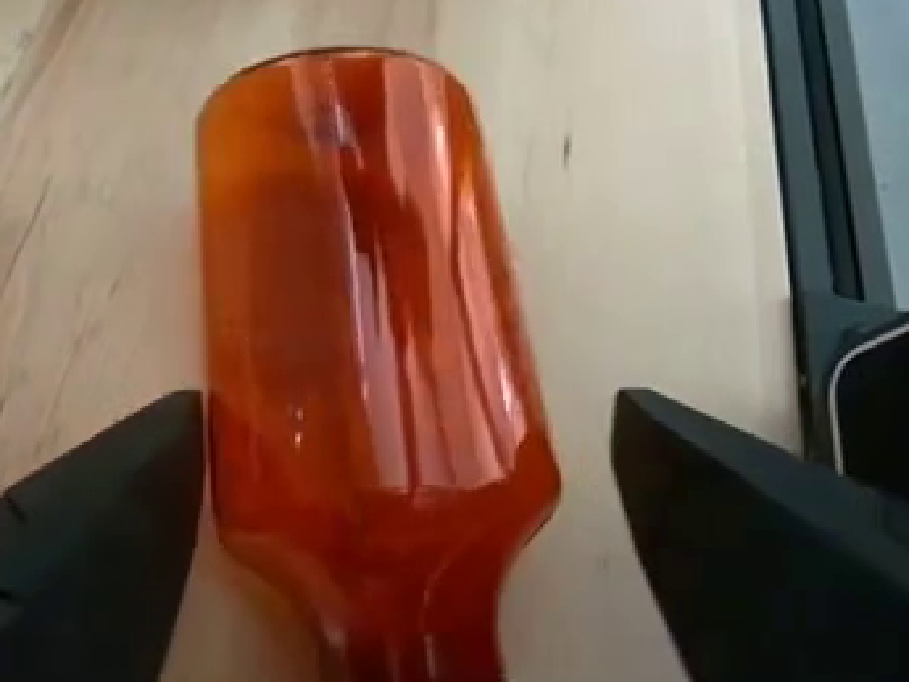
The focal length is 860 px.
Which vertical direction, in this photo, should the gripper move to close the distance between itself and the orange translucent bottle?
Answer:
up
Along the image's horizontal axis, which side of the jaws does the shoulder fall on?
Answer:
left
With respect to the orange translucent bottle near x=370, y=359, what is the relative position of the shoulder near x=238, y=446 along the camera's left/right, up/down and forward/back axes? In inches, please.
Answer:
left 0.6, then down 0.4, then forward 0.1
